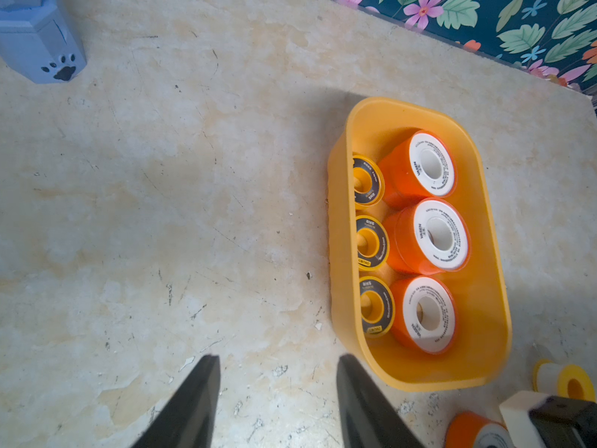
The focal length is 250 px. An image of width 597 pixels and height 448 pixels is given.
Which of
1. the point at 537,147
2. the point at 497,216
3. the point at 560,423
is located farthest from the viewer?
the point at 537,147

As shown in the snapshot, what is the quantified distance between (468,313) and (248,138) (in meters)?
0.287

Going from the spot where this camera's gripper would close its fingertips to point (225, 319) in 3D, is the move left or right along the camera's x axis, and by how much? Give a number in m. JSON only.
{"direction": "left", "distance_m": 0.060}

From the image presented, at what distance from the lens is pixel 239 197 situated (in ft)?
0.820

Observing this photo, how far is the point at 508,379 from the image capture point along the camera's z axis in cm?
31.3

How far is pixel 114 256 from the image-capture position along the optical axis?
0.200 m

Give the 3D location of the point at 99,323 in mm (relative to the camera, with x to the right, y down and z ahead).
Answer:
(-157, 73, 187)

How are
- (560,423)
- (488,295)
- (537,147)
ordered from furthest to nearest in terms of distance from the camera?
1. (537,147)
2. (488,295)
3. (560,423)

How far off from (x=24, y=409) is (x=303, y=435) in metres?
0.210

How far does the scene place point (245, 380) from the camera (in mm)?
214

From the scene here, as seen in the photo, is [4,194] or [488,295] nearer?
[4,194]

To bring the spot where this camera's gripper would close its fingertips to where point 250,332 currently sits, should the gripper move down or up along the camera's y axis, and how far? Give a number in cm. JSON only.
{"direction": "down", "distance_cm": 4.1}

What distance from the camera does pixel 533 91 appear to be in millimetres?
492

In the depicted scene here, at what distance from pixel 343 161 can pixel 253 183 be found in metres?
0.093

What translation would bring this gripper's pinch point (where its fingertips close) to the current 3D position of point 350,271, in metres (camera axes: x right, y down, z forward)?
(0.047, -0.015, 0.109)

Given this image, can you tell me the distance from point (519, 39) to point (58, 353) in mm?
771

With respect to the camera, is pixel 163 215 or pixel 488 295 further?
pixel 488 295

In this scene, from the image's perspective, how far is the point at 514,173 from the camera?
0.413 metres

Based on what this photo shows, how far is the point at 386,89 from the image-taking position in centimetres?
36.2

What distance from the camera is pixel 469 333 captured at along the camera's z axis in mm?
261

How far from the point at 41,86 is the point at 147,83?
0.284ft

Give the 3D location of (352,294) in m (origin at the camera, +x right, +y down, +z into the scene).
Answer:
(0.041, 0.052, 0.198)

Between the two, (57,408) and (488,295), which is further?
(488,295)

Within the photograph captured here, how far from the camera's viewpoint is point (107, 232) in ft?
0.665

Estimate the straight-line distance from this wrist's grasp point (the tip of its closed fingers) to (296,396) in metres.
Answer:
0.161

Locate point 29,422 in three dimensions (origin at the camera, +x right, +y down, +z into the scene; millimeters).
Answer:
(-187, 129, 160)

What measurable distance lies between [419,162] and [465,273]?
0.120 m
